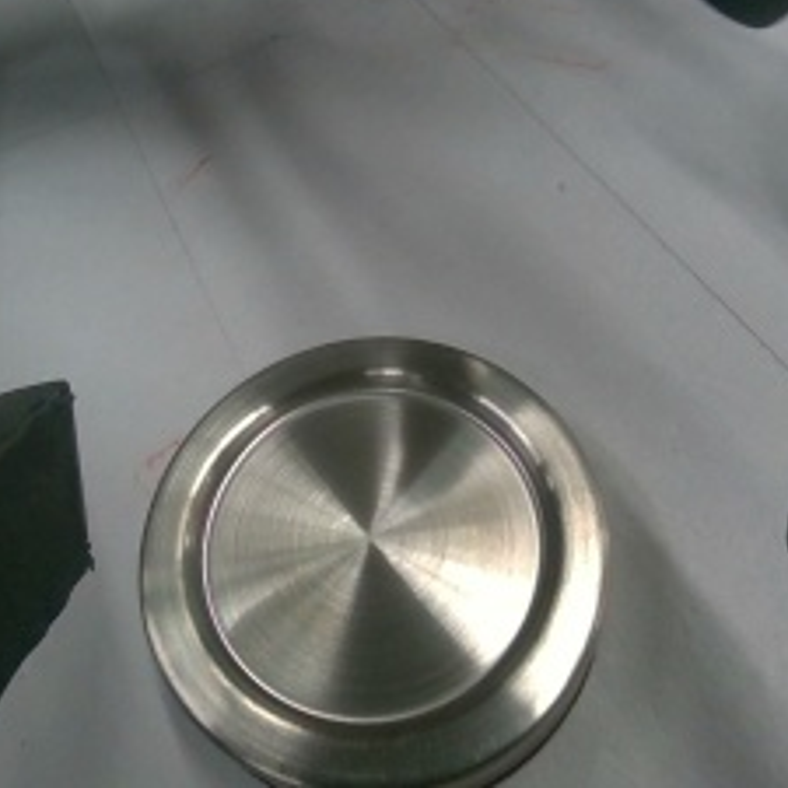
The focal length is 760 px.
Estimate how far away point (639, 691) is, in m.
0.12
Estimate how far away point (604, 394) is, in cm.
14.4
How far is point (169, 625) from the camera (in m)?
0.11
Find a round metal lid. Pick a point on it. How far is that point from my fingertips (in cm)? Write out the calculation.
Where the fingertips would meet: at (426, 411), depth ~ 11.2 cm
Round metal lid: at (376, 551), depth ~ 11.5 cm
Ahead = object depth - fingertip depth = 11.5 - 11.2 = 0.3 cm
Right of the fingertips ~ -0.7 cm
Down from the fingertips ~ 2.1 cm
Straight-line distance = sqrt(ahead**2 + right**2 + down**2) = sqrt(0.3**2 + (-0.7)**2 + 2.1**2) = 2.2 cm
